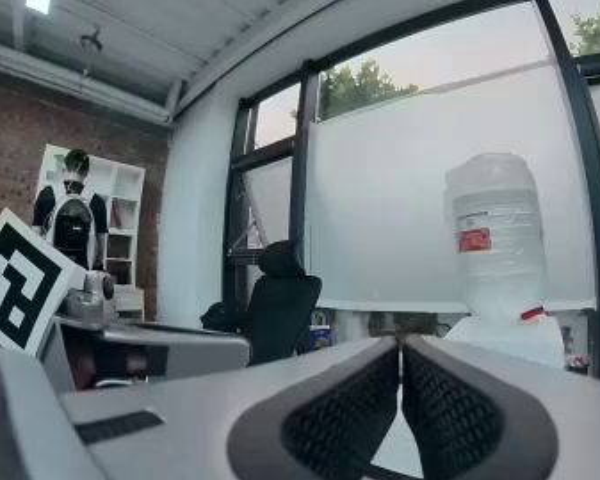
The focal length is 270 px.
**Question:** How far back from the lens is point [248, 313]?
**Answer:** Around 1.40 m.

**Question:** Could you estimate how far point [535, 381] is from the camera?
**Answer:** Somewhere near 0.05 m.

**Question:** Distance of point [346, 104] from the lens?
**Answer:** Depth: 1.67 m.

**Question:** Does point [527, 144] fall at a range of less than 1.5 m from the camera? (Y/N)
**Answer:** Y

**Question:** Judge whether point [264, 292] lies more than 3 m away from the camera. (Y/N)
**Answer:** N

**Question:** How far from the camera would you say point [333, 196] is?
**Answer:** It's 1.71 m away.

